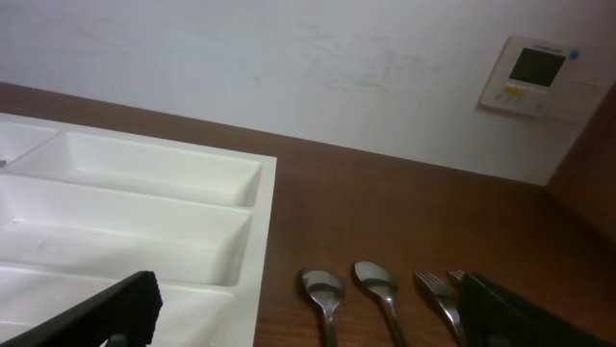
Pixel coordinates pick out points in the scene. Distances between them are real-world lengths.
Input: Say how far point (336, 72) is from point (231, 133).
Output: It's about 22.4 centimetres.
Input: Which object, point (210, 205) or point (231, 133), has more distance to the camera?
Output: That would be point (231, 133).
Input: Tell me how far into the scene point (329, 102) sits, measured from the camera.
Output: Approximately 59.5 centimetres.
